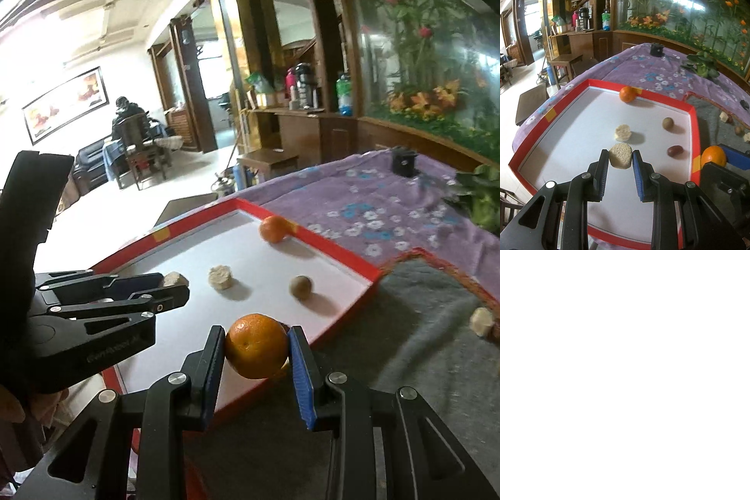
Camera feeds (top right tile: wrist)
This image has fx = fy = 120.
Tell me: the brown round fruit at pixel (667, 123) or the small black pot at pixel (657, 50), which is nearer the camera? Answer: The nearer one is the brown round fruit.
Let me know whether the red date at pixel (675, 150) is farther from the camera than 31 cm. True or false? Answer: False.
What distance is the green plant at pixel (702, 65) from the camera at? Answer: I'd estimate 37.4 cm.
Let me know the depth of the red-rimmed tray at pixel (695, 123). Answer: The red-rimmed tray at pixel (695, 123) sits about 20.0 cm away.
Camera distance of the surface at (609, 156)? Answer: Roughly 11.6 cm.
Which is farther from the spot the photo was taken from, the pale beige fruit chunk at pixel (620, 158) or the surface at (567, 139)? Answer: The surface at (567, 139) is farther.
